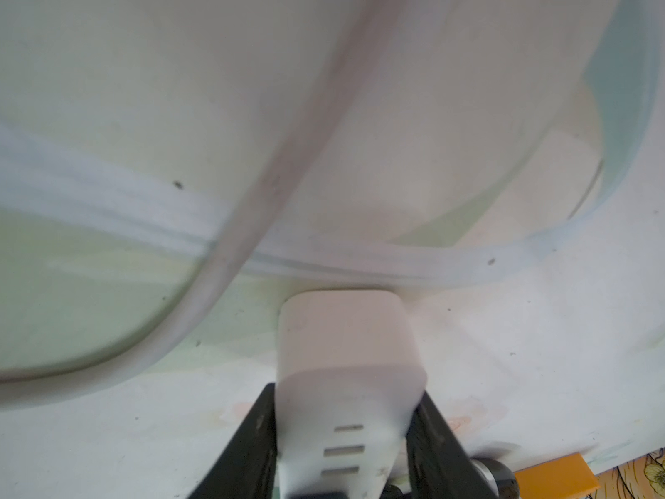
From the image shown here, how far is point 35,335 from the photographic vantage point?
7.9cm

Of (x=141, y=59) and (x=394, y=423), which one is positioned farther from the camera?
(x=394, y=423)

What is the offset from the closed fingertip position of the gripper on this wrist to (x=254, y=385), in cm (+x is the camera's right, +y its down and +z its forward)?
(-3.5, 0.2, 1.6)

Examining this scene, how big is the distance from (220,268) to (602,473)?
80.1 centimetres

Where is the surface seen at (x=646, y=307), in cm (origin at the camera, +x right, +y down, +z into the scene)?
(15.7, 2.7, 13.3)

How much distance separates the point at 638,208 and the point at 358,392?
4.27 inches

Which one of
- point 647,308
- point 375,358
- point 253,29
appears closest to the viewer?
point 253,29

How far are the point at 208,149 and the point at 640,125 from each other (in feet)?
0.356

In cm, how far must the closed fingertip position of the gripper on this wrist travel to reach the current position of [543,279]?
8.5

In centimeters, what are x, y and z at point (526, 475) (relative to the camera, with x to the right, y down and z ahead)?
(22.3, 24.2, 31.7)

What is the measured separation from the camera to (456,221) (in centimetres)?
7.9

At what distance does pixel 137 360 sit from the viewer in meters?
0.090

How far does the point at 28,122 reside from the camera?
5.0 centimetres

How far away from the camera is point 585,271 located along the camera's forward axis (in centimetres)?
10.5

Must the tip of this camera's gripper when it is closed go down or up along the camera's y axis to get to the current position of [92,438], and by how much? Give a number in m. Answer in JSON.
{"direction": "down", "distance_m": 0.021}

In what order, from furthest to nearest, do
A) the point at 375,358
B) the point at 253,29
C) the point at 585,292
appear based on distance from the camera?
the point at 585,292 > the point at 375,358 > the point at 253,29

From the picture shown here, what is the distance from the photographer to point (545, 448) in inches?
11.06

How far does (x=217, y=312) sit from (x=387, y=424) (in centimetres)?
5.9

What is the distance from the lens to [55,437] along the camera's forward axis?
0.110 metres

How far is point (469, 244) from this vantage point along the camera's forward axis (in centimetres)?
8.6

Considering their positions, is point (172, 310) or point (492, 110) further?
point (172, 310)

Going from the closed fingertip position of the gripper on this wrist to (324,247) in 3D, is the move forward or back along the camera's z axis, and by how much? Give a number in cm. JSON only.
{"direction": "back", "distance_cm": 2.0}

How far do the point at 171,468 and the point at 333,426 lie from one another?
0.119 m

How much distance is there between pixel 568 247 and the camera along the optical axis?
9.5cm

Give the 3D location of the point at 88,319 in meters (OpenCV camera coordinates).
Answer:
(-0.066, 0.017, 0.079)

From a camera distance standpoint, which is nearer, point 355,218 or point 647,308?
point 355,218

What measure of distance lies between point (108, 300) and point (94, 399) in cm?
4.9
